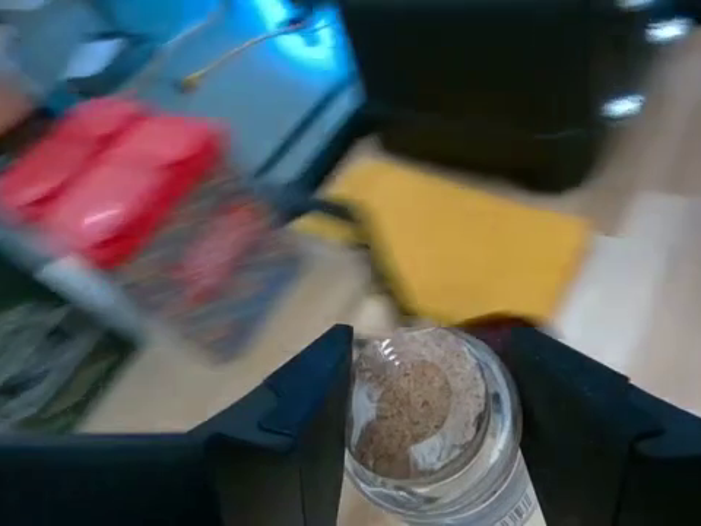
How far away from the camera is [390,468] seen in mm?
85

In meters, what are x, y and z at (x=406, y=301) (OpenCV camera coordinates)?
(0.044, 0.030, 0.361)

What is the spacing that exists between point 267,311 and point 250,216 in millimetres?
46

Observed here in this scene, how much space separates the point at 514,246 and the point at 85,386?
294 millimetres

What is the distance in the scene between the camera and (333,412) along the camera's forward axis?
0.078 meters

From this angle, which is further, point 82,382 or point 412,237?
point 412,237

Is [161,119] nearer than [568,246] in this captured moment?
Yes

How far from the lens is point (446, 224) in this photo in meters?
0.395

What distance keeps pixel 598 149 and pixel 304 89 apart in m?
0.360

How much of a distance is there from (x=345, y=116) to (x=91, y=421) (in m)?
0.396

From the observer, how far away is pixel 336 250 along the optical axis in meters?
0.226

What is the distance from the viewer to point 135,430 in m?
0.204

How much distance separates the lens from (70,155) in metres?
0.188

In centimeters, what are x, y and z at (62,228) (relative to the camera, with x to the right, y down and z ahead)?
(-9.5, -1.1, 16.1)

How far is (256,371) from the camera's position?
20.1 cm

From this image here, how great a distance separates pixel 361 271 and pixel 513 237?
0.644ft

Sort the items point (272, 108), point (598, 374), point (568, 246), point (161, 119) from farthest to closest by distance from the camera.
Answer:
point (272, 108) > point (568, 246) > point (161, 119) > point (598, 374)

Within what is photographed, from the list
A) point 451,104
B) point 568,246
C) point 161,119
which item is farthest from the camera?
point 451,104

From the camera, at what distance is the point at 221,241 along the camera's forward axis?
180 mm

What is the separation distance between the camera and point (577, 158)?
35.9cm

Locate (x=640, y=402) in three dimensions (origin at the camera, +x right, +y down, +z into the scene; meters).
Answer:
(0.041, 0.020, 0.064)

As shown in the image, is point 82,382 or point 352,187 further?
point 352,187

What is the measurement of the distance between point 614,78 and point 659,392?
225 mm
